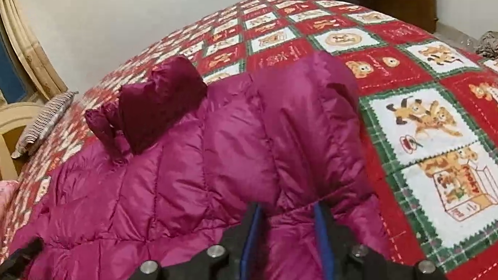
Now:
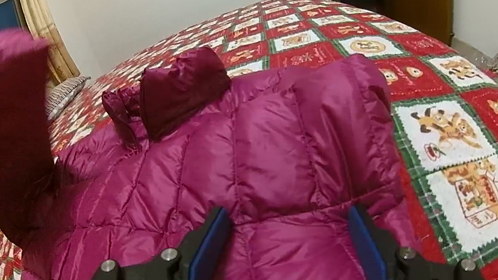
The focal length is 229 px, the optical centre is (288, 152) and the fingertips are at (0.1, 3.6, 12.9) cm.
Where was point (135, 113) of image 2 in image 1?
[119, 128]
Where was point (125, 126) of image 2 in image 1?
[109, 142]
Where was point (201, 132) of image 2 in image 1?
[174, 143]
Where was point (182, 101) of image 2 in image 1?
[160, 112]
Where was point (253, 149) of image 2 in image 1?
[220, 157]
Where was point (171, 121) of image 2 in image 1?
[151, 133]
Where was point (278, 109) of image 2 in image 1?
[244, 116]
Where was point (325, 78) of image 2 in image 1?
[284, 80]
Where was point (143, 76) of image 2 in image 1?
[120, 92]
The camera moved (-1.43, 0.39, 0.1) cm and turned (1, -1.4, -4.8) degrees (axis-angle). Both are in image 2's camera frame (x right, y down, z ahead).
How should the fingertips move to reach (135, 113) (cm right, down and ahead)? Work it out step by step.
In image 1: (119, 128)
Lens distortion: too large to triangulate
Depth ~ 21.3 cm
Right of the camera ~ -17.3 cm
Down from the camera ~ -4.4 cm
Offset = (right, down, depth) - fingertips = (-17.3, -4.4, 21.3) - (0.1, 3.6, 12.9) = (-17.4, -8.0, 8.4) cm
Between the fingers? no
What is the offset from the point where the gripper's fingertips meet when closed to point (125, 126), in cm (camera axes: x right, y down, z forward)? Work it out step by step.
In image 1: (109, 142)
Lens distortion: too large to triangulate
Depth ~ 19.3 cm
Right of the camera ~ -17.0 cm
Down from the camera ~ -2.7 cm
Offset = (right, down, depth) - fingertips = (-17.0, -2.7, 19.3) - (0.1, 3.6, 12.9) = (-17.1, -6.3, 6.4) cm
Between the fingers? no
